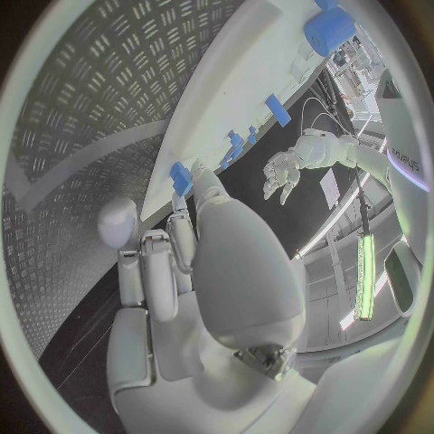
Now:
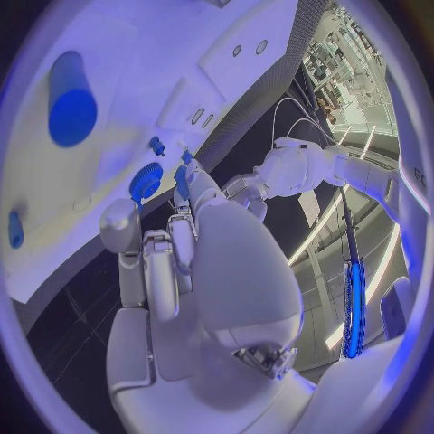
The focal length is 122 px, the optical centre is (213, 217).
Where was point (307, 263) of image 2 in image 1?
[326, 251]
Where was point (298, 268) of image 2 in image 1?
[317, 255]
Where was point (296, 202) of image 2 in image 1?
[318, 183]
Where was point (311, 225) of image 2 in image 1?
[331, 207]
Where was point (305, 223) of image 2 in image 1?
[325, 205]
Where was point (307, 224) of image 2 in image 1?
[327, 206]
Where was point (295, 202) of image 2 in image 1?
[316, 184]
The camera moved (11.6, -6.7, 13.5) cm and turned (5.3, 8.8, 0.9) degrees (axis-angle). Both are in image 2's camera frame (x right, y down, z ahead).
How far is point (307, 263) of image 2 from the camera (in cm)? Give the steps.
Same point in image 1: (326, 251)
Lens distortion: too large to triangulate
Depth ≈ 257.9 cm
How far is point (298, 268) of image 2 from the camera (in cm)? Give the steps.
Same point in image 1: (317, 255)
Lens distortion: too large to triangulate
Depth ≈ 275.0 cm
